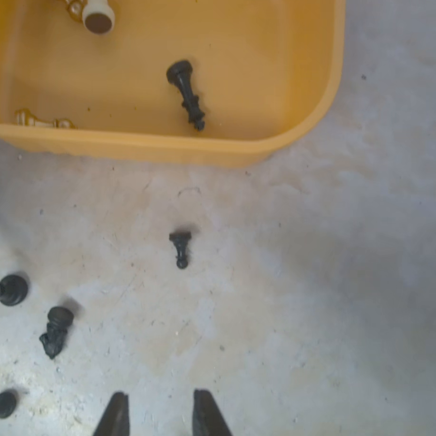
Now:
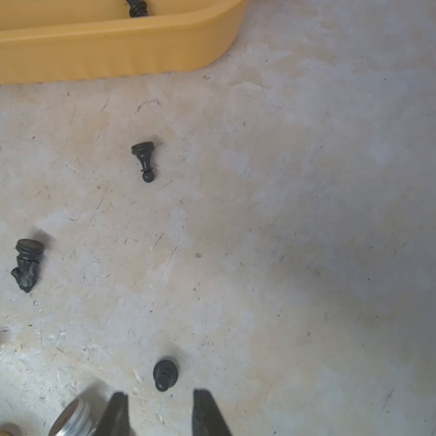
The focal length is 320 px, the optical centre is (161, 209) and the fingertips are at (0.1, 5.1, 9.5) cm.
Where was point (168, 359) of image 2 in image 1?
out of view
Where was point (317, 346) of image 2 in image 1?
out of view
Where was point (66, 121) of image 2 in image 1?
[108, 195]
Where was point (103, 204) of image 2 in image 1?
[135, 282]
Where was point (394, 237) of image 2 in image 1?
[415, 361]
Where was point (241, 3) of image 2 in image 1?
[293, 140]
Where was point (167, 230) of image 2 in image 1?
[194, 318]
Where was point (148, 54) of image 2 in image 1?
[197, 155]
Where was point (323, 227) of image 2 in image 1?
[346, 339]
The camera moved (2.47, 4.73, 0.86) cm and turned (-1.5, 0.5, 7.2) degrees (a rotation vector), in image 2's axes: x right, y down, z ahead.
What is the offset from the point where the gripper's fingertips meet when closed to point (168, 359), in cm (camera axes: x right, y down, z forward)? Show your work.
In image 1: out of view, so can't triangulate
Depth by eye ~ 20.3 cm
Right of the camera ~ 0.4 cm
Down from the camera ~ 8.9 cm
Offset = (right, down, depth) - fingertips = (0.4, 8.9, 20.3) - (0.1, 5.1, 9.5) = (0.3, 3.8, 10.8) cm
Would the fingertips close on that exact spot? no
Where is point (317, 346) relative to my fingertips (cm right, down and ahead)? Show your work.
In image 1: out of view, so can't triangulate
Depth by eye ~ 19.5 cm
Right of the camera ~ 9.5 cm
Down from the camera ~ 7.8 cm
Offset = (right, down, depth) - fingertips = (9.5, 7.8, 19.5) - (0.1, 5.1, 9.5) = (9.4, 2.7, 10.0) cm
Would the fingertips close on that exact spot? no
